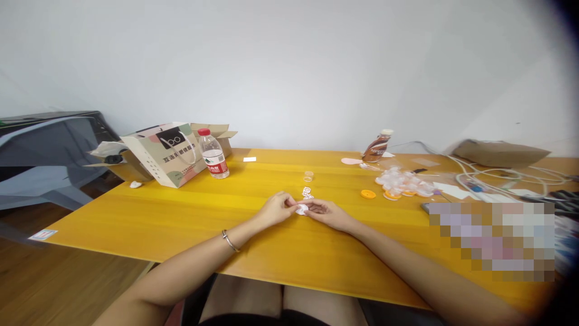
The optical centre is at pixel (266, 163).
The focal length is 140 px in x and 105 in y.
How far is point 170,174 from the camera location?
17.22 inches

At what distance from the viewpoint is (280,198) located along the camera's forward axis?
318mm

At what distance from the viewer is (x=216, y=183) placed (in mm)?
491

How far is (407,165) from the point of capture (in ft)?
1.769

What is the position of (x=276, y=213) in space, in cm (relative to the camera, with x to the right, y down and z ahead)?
(2.1, 13.6, 29.1)

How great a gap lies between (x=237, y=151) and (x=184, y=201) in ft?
1.264

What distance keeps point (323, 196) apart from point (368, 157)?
332mm

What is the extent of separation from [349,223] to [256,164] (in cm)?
39.9

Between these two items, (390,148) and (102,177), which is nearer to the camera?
(390,148)

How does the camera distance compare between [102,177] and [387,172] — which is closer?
[387,172]

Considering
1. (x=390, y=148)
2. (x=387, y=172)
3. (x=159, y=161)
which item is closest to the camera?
(x=159, y=161)

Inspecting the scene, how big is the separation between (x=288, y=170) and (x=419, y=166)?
1.606 feet

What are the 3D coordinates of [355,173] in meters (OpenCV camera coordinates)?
(0.323, 0.048, 0.514)

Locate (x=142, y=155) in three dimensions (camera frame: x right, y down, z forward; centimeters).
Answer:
(-33.4, -2.9, 38.6)

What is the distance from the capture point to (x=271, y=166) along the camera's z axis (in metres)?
0.570

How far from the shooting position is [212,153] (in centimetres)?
45.3

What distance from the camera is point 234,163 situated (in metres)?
0.605

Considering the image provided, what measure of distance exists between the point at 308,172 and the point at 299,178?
53 mm

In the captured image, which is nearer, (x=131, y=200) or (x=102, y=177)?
(x=131, y=200)

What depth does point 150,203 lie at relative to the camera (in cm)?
39.5

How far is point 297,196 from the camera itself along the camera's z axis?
41.3cm

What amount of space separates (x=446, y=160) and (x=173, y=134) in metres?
1.012

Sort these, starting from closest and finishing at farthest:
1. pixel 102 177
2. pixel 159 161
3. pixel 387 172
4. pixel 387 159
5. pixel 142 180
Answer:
pixel 159 161 → pixel 387 172 → pixel 142 180 → pixel 387 159 → pixel 102 177
